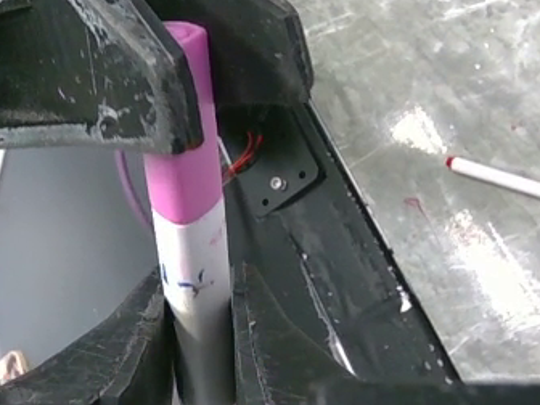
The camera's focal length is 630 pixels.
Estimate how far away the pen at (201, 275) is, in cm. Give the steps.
True span ≈ 1.3 cm
Edge pixels: (161, 279), (228, 273)
Apparent span = √((228 − 161)² + (279 − 273)²) = 67 px
Depth = focal length × true span ÷ apparent span = 630 × 1.3 ÷ 67 = 12.2 cm
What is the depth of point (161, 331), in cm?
10.4
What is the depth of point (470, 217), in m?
0.424
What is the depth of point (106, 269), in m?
0.647
